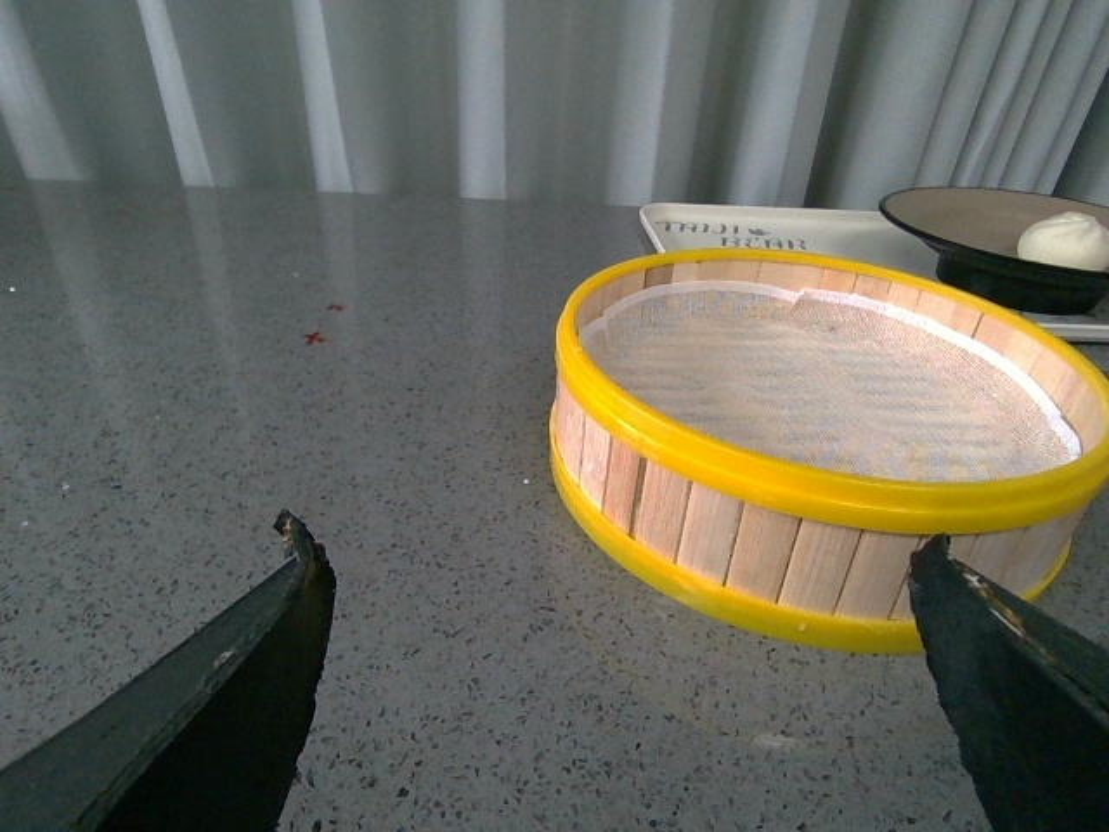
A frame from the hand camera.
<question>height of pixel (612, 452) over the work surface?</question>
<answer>Pixel (612, 452) is 1.8 inches above the work surface.</answer>
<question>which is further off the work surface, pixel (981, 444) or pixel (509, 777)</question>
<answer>Of pixel (981, 444) and pixel (509, 777), pixel (981, 444) is higher.</answer>
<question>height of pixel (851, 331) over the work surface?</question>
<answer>Relative to the work surface, the height of pixel (851, 331) is 1.3 inches.</answer>
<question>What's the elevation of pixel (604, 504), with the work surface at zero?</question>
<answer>Measured up from the work surface, pixel (604, 504) is at 0.8 inches.</answer>
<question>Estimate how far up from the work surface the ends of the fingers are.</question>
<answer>To bring its tips level with the work surface, the hand must descend 4.4 inches.</answer>
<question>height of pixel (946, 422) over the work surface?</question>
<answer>Relative to the work surface, the height of pixel (946, 422) is 1.1 inches.</answer>
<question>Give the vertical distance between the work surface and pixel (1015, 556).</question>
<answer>Measured up from the work surface, pixel (1015, 556) is at 1.5 inches.</answer>
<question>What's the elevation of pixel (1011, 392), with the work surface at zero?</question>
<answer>Relative to the work surface, the height of pixel (1011, 392) is 1.5 inches.</answer>
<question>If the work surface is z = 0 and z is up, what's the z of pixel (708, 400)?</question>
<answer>Pixel (708, 400) is 1.1 inches above the work surface.</answer>
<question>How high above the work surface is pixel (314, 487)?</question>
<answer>Relative to the work surface, the height of pixel (314, 487) is 0.0 inches.</answer>
